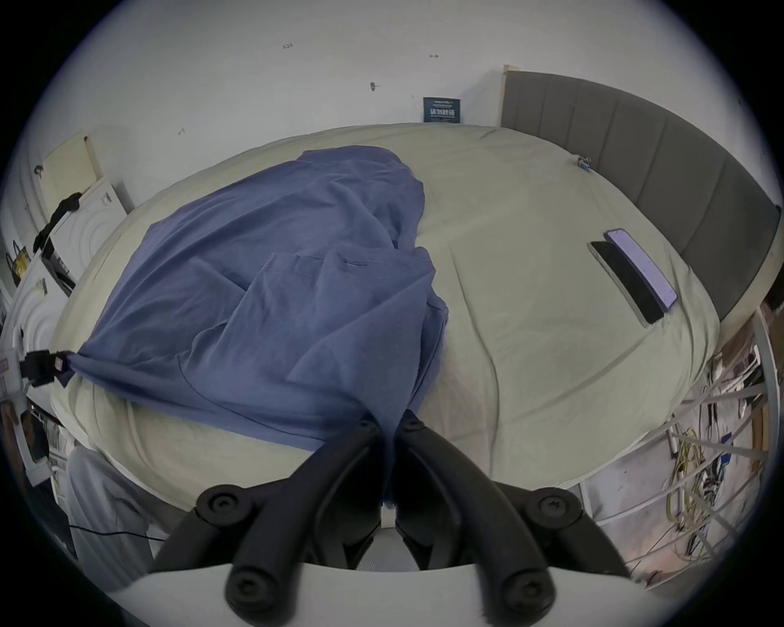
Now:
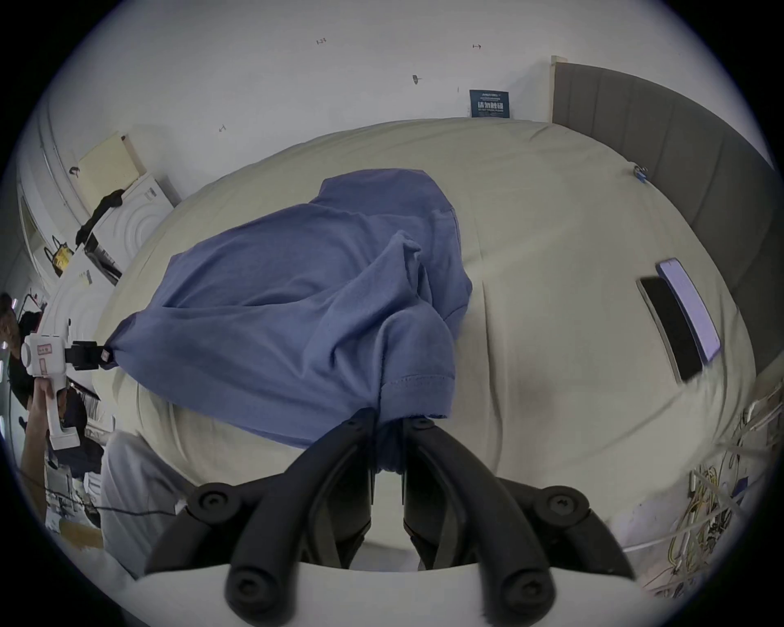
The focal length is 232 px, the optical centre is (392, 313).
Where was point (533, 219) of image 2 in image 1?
[488, 197]
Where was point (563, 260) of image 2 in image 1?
[519, 228]
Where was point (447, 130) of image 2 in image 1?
[401, 132]
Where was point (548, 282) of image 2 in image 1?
[508, 244]
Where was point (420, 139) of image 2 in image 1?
[376, 139]
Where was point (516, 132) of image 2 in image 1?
[467, 133]
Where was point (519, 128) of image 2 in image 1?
[469, 130]
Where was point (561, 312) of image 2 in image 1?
[525, 267]
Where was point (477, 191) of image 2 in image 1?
[434, 177]
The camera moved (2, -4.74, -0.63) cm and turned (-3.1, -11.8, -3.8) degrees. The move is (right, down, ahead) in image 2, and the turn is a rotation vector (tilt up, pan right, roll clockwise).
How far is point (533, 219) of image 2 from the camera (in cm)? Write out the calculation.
Same point in image 1: (488, 197)
Lens distortion: too large to triangulate
Depth by eye ≈ 25.1 cm
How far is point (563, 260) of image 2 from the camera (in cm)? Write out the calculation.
Same point in image 1: (519, 228)
Lens distortion: too large to triangulate
Depth by eye ≈ 21.2 cm
